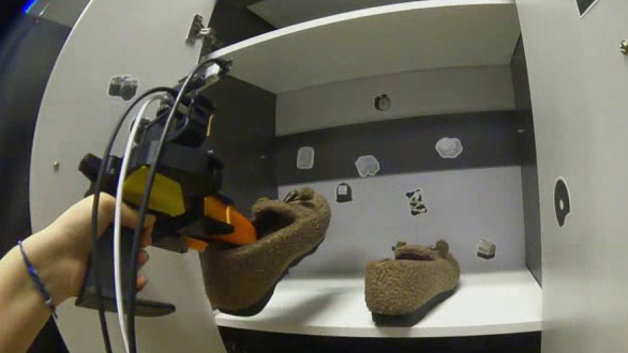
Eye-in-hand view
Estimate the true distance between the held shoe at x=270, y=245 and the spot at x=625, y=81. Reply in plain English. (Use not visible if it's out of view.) As the crow flies, the held shoe at x=270, y=245 to the spot at x=625, y=81 is 13.9 in.
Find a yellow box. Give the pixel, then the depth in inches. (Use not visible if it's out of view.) not visible
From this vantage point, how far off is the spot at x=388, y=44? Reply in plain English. The spot at x=388, y=44 is at a depth of 21.0 in.
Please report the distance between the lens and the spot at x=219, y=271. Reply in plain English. The z-distance from the camera to the spot at x=219, y=271 is 13.8 in.
